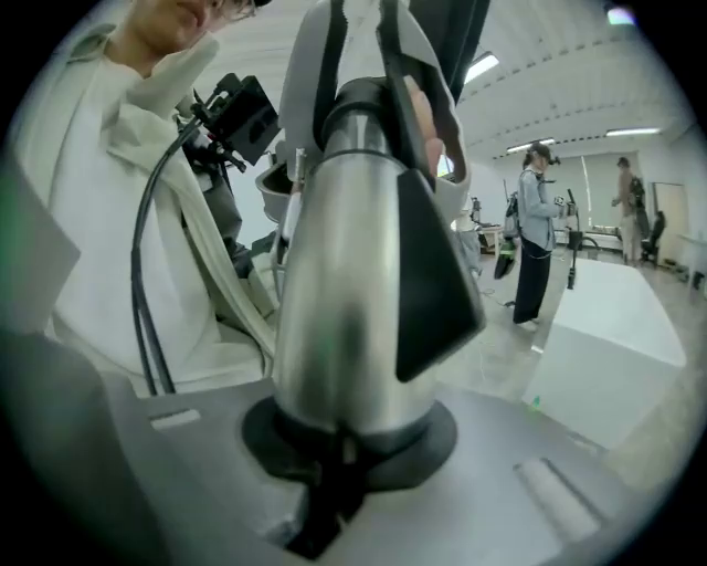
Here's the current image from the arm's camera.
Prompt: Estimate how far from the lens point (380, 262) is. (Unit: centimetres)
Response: Its depth is about 5.3cm.

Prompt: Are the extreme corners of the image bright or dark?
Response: Dark

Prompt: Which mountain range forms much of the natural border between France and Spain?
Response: The Pyrenees

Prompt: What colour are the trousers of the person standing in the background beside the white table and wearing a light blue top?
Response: Black

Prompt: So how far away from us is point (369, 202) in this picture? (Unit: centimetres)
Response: Roughly 5.5cm.

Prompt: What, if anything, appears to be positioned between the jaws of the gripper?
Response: A shiny, silver cylindrical object with a black top appears to be between the jaws.

